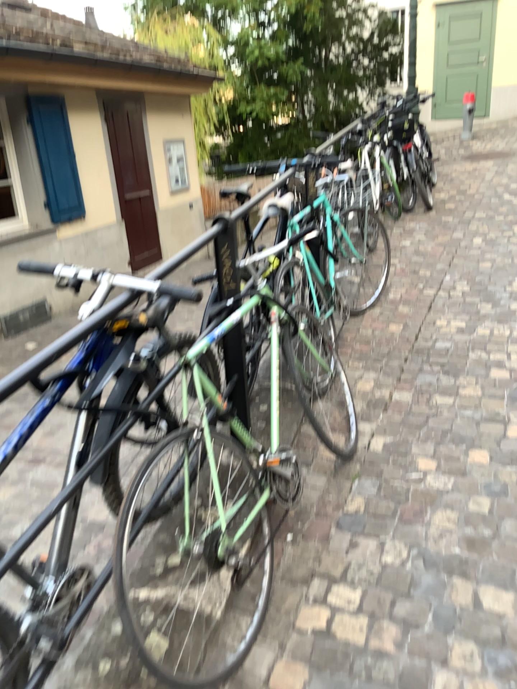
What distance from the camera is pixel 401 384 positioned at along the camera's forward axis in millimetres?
2887

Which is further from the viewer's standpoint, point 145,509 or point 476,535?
point 476,535

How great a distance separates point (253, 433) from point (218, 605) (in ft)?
2.45

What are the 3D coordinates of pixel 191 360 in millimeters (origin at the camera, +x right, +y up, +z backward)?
(-202, -54, -1688)

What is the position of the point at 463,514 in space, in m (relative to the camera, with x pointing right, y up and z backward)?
(0.72, -0.61, -2.02)

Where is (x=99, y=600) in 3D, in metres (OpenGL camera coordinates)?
(-0.49, -0.79, -1.76)

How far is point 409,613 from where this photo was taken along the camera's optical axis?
168 centimetres

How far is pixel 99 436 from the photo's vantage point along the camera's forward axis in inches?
61.1

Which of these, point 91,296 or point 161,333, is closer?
point 91,296

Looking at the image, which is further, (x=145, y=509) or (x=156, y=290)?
(x=145, y=509)

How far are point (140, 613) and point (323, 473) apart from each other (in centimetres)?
91

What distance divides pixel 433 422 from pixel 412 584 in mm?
934

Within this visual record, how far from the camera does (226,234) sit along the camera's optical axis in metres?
2.07

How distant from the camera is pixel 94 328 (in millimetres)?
1469

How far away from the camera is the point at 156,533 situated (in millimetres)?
2070

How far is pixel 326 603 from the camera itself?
1748mm

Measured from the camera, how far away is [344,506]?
2135 millimetres

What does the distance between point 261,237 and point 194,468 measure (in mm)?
1125

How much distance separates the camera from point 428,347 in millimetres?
3236

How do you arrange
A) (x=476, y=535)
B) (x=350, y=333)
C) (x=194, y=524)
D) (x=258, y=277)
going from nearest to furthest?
1. (x=194, y=524)
2. (x=476, y=535)
3. (x=258, y=277)
4. (x=350, y=333)

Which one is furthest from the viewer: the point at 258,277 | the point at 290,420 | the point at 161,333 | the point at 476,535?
the point at 290,420

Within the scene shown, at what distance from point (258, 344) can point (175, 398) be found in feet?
1.98

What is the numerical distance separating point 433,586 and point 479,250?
3.52 m
